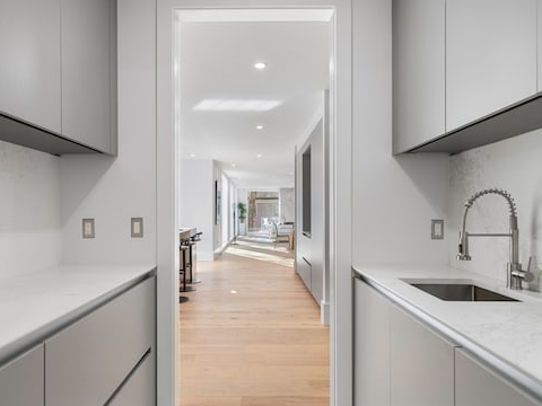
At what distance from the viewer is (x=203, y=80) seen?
3704mm

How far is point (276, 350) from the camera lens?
3297mm

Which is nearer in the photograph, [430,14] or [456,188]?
[430,14]

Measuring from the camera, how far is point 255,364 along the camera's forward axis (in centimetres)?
297

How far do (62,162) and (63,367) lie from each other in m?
1.36

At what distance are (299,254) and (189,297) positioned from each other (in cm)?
225

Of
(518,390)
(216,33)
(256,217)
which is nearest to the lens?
(518,390)

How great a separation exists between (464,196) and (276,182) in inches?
591

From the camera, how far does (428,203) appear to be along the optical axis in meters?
2.22

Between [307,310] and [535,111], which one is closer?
[535,111]

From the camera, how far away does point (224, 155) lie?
28.3 ft

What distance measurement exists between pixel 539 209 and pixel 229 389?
2.04 metres

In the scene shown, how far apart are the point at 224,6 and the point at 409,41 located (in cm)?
98

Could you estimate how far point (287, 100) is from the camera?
443 centimetres

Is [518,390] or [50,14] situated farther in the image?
[50,14]

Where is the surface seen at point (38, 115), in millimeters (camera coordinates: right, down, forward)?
(-827, -311, 1388)

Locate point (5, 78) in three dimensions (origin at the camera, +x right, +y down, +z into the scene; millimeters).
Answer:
(-815, -381, 1194)

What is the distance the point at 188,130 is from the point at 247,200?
17.7 meters

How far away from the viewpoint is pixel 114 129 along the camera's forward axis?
83.2 inches

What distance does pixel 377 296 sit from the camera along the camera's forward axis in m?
1.74

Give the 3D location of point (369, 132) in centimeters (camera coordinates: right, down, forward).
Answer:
(54, -39, 220)

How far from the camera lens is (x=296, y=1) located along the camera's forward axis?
2144mm

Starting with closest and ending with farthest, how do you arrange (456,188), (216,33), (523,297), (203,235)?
(523,297) → (456,188) → (216,33) → (203,235)
